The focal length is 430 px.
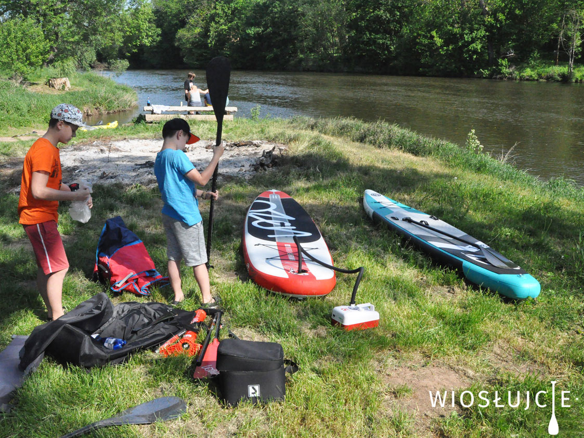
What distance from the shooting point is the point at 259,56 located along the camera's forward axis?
4907cm

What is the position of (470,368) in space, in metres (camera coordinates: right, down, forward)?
(1.21, 1.02, 2.94)

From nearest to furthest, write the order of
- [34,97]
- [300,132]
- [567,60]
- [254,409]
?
[254,409]
[300,132]
[34,97]
[567,60]

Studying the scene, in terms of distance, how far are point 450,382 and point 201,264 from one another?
193cm

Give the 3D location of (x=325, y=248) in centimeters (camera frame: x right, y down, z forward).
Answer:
(34, 30, 437)

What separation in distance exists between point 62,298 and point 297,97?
816 inches

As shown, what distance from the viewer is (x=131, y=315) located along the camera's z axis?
307cm

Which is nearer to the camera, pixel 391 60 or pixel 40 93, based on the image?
pixel 40 93

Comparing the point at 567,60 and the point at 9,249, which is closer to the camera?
the point at 9,249

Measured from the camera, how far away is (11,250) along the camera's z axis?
169 inches

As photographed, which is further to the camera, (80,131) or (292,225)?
(80,131)

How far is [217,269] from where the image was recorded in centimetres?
422

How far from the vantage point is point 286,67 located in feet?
150

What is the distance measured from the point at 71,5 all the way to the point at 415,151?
2490 cm

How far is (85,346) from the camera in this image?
8.56ft

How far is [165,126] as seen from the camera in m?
3.02

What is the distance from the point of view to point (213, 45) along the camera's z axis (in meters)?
52.8

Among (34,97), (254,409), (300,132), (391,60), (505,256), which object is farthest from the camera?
(391,60)

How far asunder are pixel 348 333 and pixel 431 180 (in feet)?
15.7

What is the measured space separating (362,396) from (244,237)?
2.30m

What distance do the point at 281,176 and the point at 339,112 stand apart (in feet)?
39.5

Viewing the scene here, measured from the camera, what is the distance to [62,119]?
110 inches

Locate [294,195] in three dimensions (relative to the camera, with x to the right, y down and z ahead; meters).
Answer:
(0.04, -0.34, 6.42)
